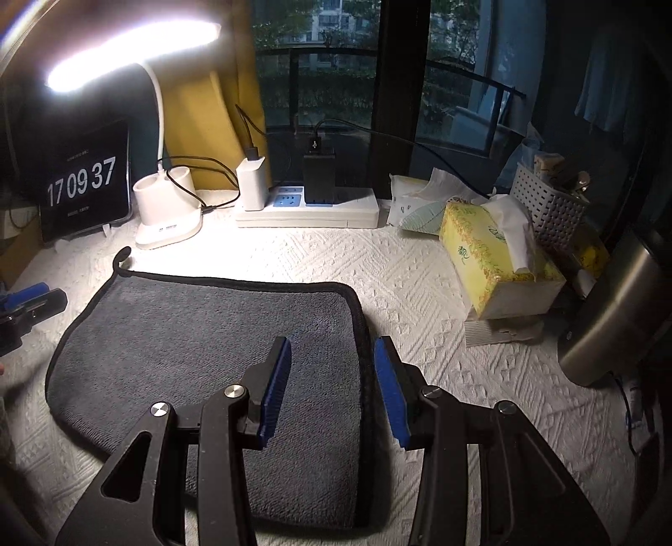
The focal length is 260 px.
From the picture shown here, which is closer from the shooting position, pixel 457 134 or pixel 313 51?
pixel 313 51

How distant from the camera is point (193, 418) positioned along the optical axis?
2.62 inches

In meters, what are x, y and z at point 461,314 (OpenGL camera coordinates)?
(0.126, -0.039, -0.230)

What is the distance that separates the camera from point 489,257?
18.3cm

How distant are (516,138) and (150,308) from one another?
2.205m

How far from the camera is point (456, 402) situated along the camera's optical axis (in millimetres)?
71

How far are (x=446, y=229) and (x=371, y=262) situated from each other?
92mm

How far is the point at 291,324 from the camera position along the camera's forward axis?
21.0cm

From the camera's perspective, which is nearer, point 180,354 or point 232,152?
point 180,354

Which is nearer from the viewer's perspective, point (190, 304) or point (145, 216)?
point (190, 304)

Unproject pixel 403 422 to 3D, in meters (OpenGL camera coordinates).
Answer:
(0.023, -0.047, -0.071)

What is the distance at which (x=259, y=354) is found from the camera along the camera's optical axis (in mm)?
187

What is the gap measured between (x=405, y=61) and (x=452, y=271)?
13.21 inches

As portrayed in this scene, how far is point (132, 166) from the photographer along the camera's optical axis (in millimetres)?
320

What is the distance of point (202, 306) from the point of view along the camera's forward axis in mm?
223

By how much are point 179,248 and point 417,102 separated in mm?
422

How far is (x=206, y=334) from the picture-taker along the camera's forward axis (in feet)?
0.654

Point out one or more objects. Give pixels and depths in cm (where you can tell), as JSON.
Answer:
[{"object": "metal canister", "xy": [609, 311]}, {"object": "white basket", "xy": [546, 201], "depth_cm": 23.0}]
